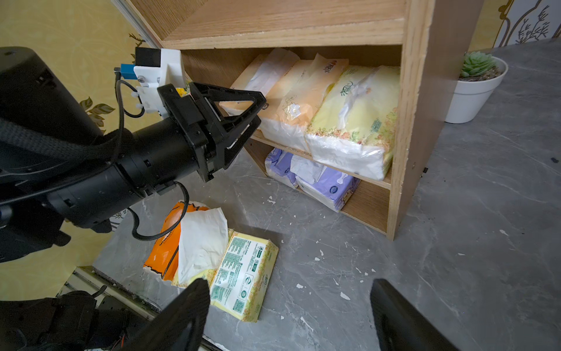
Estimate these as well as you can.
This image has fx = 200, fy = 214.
- L/R offset from the fingertips to the orange pack: 25.0 centimeters left.
- remaining stroke from the fingertips to the orange pack: 21.6 centimeters.
